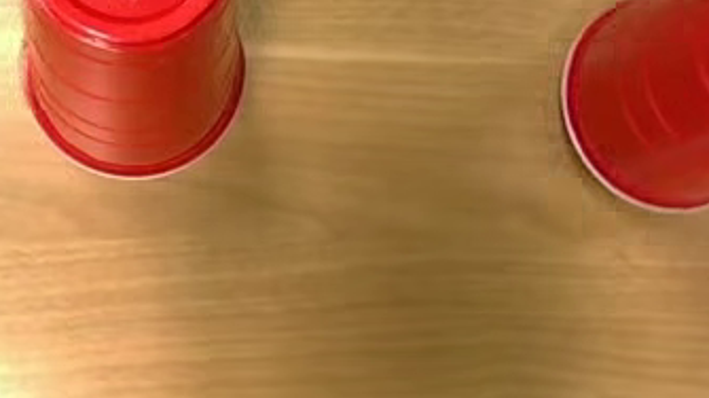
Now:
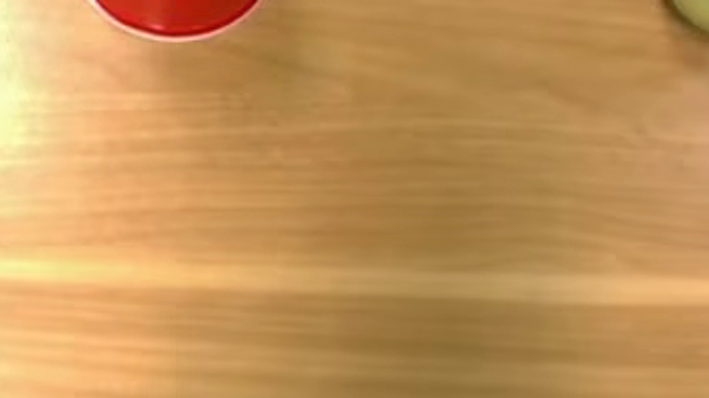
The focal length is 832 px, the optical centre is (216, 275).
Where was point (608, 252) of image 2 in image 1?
[584, 391]
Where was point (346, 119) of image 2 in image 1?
[317, 258]
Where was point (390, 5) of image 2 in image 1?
[367, 126]
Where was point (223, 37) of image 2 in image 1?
[189, 171]
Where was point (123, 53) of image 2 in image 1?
[84, 196]
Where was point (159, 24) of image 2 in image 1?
[120, 165]
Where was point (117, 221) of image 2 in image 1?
[82, 379]
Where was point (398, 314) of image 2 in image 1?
out of view
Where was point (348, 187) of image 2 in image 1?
[318, 333]
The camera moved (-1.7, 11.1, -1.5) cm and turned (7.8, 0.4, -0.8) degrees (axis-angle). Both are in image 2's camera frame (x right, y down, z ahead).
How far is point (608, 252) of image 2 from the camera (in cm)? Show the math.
In image 1: (584, 391)
Lens distortion: small
Without the rotation = (584, 391) rotated by (-7.8, -0.4, 0.8) degrees = (585, 514)
Shift in y = 514 − 252 = 262 px
Pixels from centre = 514 − 275 = 239 px
Depth = (focal length × move down − pixels from centre × move ahead) ÷ shift = (832 × 11.1 − 239 × (-1.5)) ÷ 262 = (9235.2 − (-358.5)) ÷ 262 = 9593.7 ÷ 262 = 36.6 cm
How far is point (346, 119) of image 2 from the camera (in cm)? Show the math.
In image 1: (317, 258)
Lens distortion: small
Without the rotation = (317, 258) rotated by (-7.8, -0.4, 0.8) degrees = (311, 373)
Shift in y = 373 − 119 = 254 px
Pixels from centre = 373 − 275 = 98 px
Depth = (focal length × move down − pixels from centre × move ahead) ÷ shift = (832 × 11.1 − 98 × (-1.5)) ÷ 254 = (9235.2 − (-147)) ÷ 254 = 9382.2 ÷ 254 = 36.9 cm
